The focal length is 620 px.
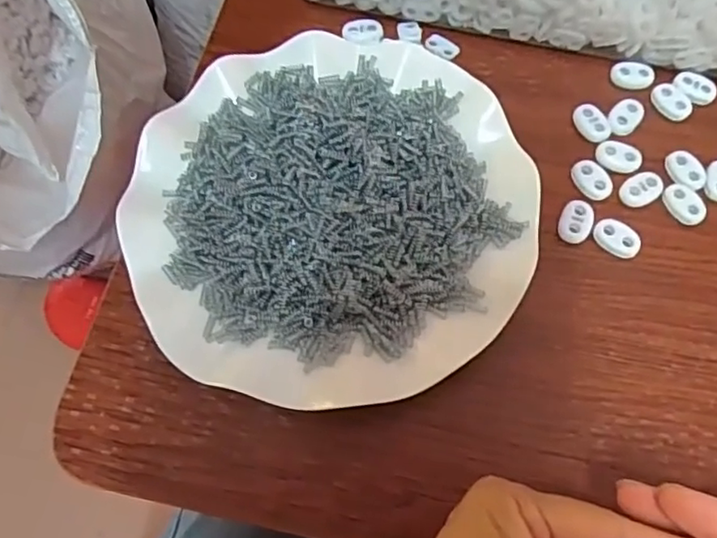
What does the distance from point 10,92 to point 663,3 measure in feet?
1.649

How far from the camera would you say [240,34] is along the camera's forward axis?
1.171 feet

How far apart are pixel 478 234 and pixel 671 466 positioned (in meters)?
0.129

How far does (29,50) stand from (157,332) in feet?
1.793

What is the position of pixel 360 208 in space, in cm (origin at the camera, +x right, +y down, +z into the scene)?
(0.1, -2.8, 29.1)

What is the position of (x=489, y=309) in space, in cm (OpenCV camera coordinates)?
(5.7, 1.8, 27.1)

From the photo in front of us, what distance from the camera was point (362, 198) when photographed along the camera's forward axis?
11.54 inches

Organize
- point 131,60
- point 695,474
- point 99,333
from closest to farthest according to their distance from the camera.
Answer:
point 695,474, point 99,333, point 131,60

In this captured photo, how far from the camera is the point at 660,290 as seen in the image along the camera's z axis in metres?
0.294

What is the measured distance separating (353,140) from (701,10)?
20.0 centimetres

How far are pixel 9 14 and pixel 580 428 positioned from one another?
2.315 feet

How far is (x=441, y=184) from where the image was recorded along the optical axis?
0.959ft

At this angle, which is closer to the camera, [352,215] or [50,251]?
[352,215]

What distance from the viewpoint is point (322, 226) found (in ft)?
0.941

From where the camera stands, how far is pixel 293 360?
0.872 feet

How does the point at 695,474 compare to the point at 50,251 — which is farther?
the point at 50,251

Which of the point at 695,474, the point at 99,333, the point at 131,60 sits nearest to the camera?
the point at 695,474

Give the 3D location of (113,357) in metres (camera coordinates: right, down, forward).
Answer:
(-0.110, 0.040, 0.285)

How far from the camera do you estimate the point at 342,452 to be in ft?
0.874

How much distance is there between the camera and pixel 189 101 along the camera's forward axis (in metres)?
0.311

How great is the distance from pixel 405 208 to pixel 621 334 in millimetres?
116

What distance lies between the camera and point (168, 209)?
0.288m

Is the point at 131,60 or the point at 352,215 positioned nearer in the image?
the point at 352,215
